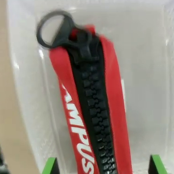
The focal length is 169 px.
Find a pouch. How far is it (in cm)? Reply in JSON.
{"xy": [92, 114], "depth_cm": 14.7}
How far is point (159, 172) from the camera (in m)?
0.108
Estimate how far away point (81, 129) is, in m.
0.156
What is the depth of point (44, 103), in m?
0.226
